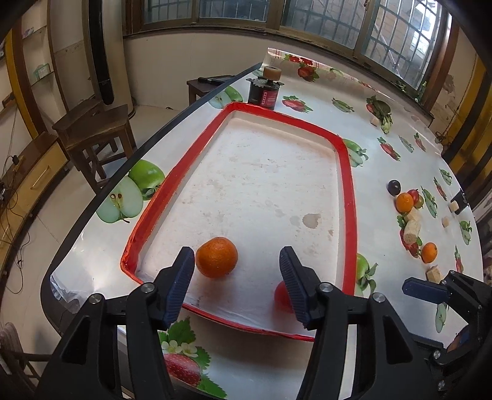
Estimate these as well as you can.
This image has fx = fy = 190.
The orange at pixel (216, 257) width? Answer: 0.036 metres
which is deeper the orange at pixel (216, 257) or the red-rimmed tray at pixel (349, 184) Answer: the red-rimmed tray
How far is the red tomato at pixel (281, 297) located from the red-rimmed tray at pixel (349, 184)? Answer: 0.173 metres
